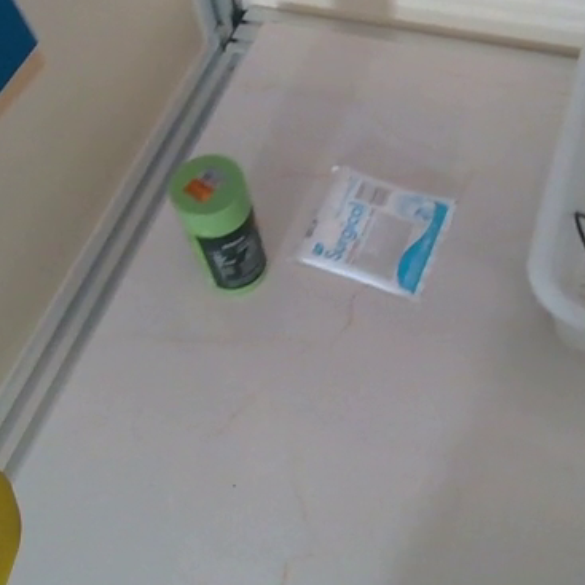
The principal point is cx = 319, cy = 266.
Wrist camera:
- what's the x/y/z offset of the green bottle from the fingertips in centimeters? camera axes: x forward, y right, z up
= (30.5, -6.4, 6.2)
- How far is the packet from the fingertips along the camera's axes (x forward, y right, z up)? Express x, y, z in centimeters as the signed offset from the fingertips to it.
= (39.7, 4.2, 6.3)
